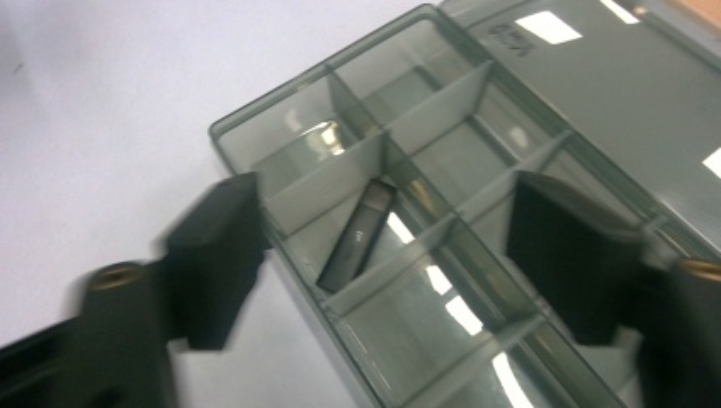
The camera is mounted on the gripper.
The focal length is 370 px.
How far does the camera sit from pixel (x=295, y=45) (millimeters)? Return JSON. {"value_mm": 240}
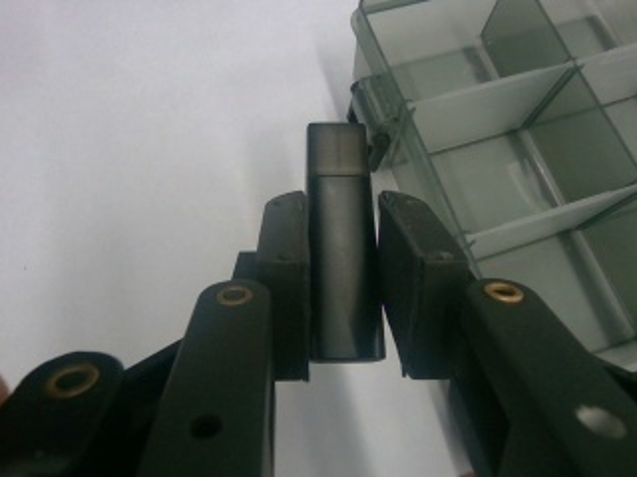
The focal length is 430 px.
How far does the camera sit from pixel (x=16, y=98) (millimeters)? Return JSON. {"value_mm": 188}
